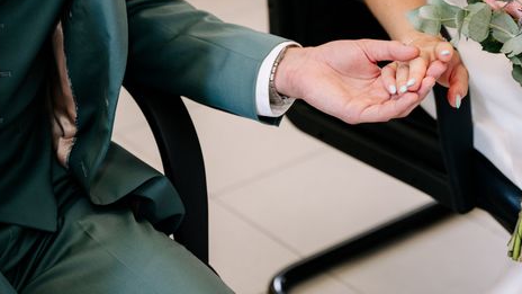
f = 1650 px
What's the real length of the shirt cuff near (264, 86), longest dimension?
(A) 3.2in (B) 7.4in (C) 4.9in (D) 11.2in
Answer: A
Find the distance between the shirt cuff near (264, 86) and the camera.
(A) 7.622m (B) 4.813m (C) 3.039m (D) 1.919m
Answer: D
